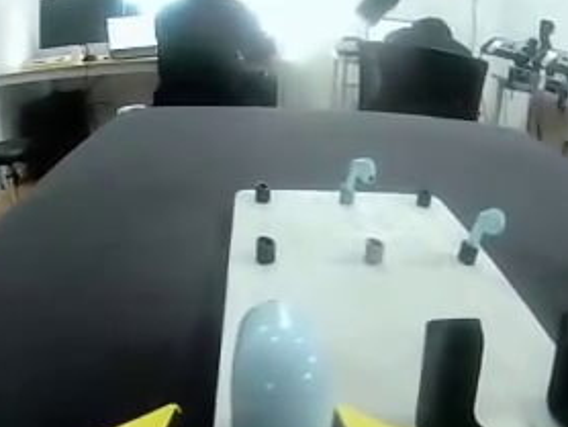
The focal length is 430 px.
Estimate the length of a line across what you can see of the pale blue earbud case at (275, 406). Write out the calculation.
Real size ≈ 2.3 cm
Edge pixels: (231, 406), (334, 406)
Apparent size = 334 − 231 = 103 px
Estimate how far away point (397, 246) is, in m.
0.252
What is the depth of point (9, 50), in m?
2.063
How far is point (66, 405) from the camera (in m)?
0.148
